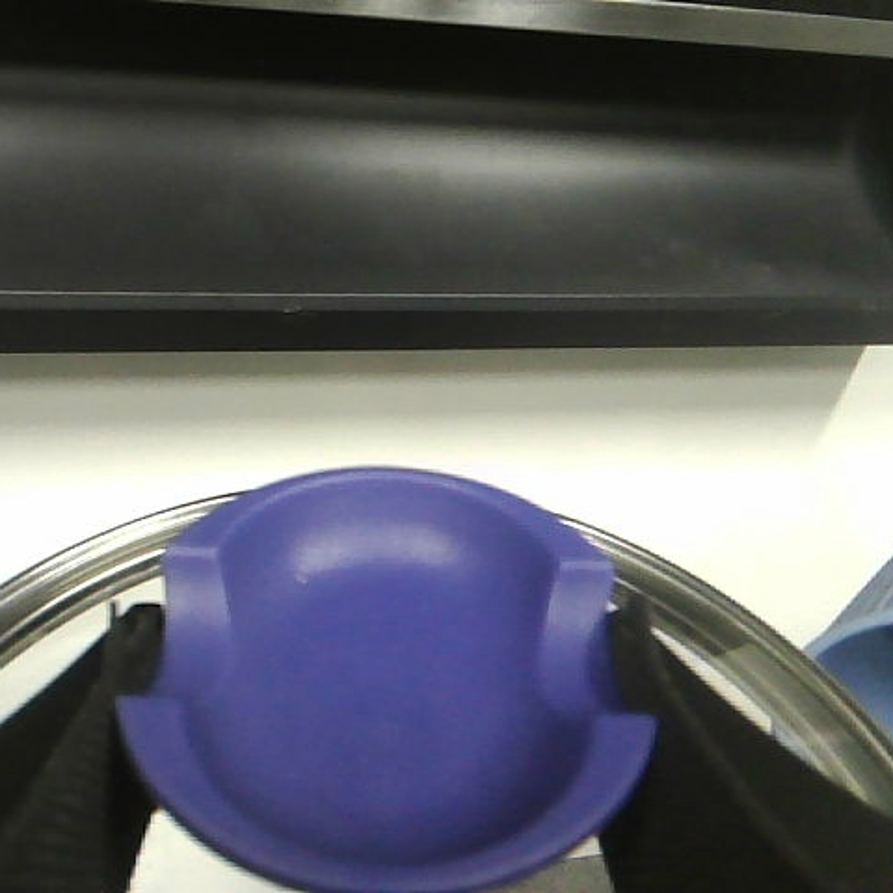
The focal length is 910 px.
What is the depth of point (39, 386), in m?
0.390
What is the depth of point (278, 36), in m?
0.353
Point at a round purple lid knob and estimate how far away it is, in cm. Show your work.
Pixel: (376, 711)
Edge pixels: (153, 680), (613, 680)
Size in the image = 613 - 153 = 460 px
Physical size ≈ 5.4 cm
Depth = focal length × physical size / size in the image = 910 × 5.4 / 460 = 10.7 cm
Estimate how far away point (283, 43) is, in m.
0.355
